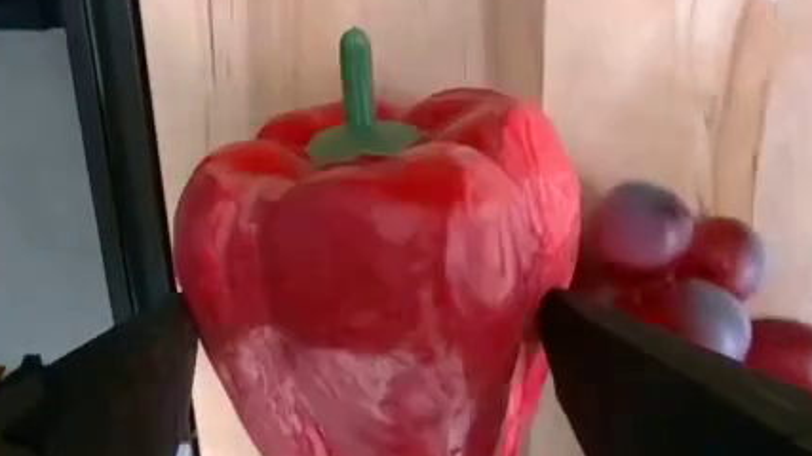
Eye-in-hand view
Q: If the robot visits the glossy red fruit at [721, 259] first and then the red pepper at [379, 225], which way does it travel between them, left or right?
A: left
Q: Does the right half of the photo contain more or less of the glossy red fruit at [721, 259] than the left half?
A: more
